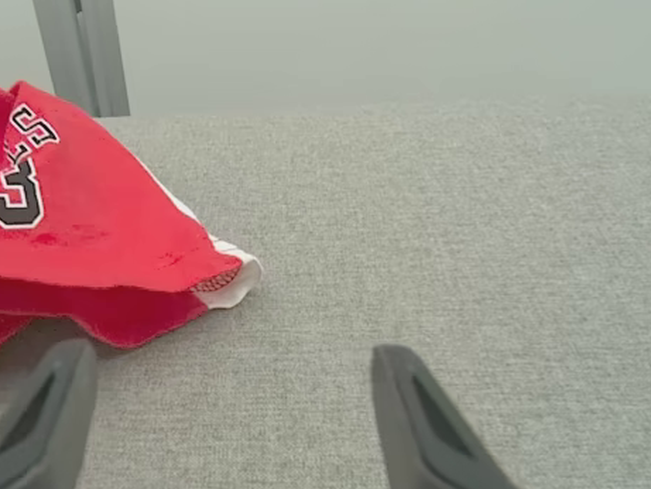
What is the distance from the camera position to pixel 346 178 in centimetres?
33.4

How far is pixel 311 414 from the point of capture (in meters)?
0.212

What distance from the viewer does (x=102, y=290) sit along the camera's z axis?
0.208 meters

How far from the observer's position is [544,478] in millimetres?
201

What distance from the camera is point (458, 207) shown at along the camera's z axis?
31.7 cm

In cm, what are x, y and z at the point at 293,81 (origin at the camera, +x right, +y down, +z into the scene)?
(-3.4, -15.9, 70.7)

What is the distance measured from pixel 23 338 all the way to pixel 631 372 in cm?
20.3

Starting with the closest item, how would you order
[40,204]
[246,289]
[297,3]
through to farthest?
1. [40,204]
2. [246,289]
3. [297,3]

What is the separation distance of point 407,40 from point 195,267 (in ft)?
1.733

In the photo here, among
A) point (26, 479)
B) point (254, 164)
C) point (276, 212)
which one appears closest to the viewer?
point (26, 479)

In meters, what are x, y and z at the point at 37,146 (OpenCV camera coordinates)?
(-0.101, -0.035, 0.237)

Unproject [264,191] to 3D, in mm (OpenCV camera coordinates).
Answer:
(-28, -24, 322)

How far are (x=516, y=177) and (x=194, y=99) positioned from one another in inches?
17.36

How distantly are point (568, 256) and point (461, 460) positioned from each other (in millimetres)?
217

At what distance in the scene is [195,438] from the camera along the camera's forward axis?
201 mm

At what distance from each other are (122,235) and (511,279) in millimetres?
145

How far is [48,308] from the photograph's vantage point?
0.650 feet

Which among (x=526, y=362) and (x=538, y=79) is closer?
(x=526, y=362)

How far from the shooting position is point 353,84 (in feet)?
2.344

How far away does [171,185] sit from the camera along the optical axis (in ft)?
1.065

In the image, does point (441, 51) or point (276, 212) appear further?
point (441, 51)

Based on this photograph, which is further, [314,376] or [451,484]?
[314,376]

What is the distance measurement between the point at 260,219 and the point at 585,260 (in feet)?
0.418
